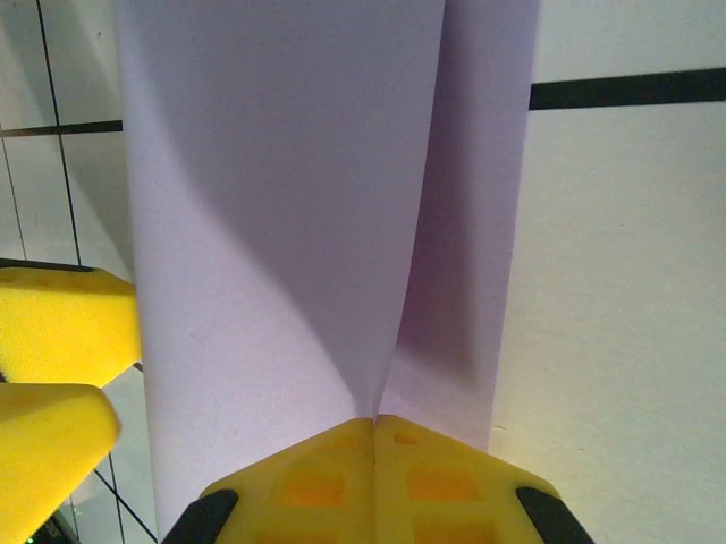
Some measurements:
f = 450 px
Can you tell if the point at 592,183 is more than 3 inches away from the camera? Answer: No.
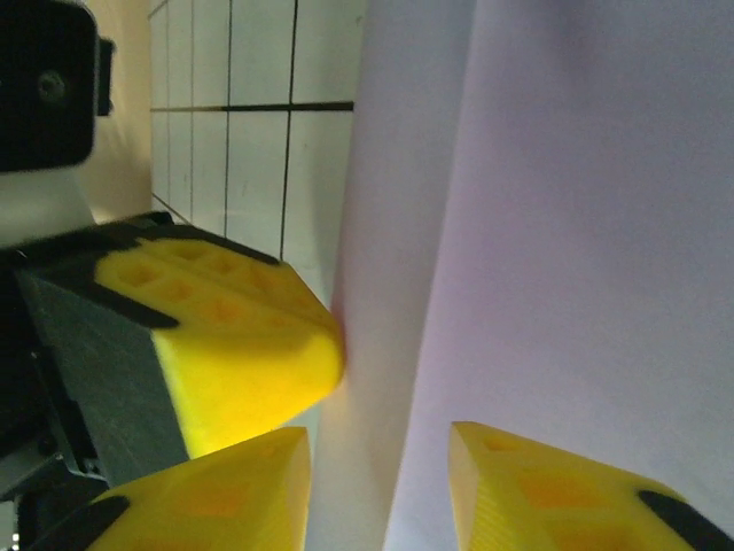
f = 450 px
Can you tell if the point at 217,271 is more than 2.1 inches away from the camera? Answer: Yes.
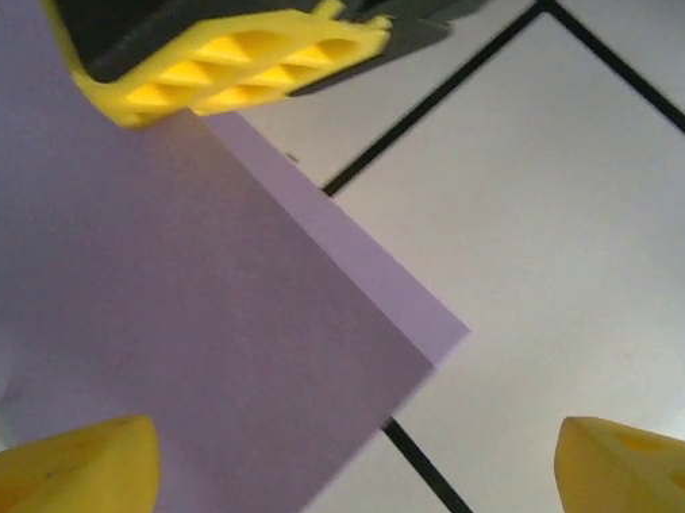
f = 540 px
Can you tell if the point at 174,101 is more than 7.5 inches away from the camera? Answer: No.
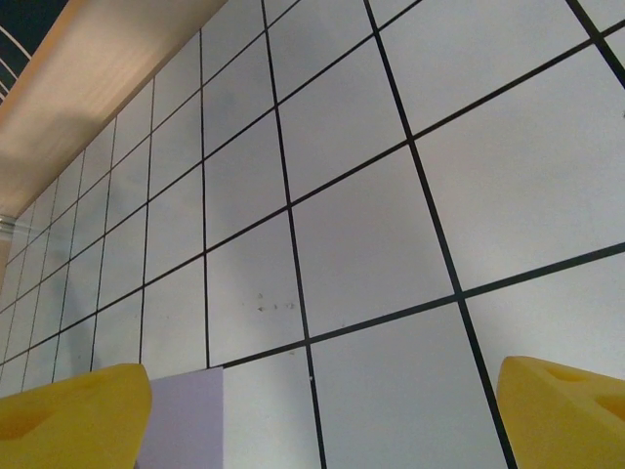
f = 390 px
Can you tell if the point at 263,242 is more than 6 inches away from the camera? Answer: Yes.
